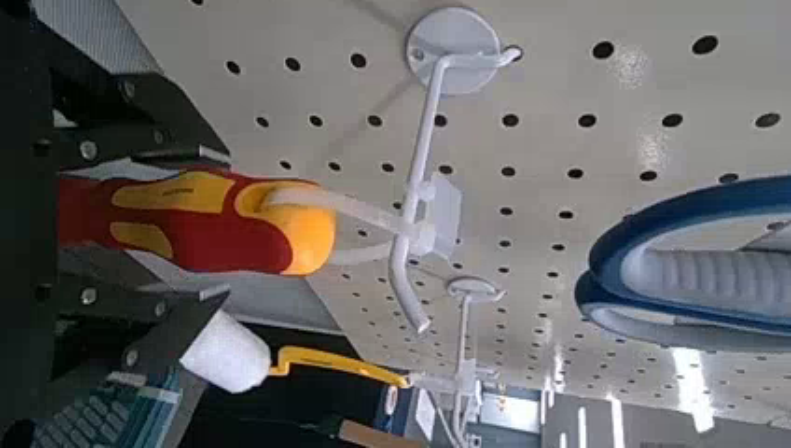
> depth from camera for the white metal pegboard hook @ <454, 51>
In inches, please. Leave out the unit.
5.6
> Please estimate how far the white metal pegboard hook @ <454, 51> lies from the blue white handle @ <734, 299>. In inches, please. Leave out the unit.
4.3
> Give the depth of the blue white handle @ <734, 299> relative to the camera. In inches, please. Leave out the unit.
3.1
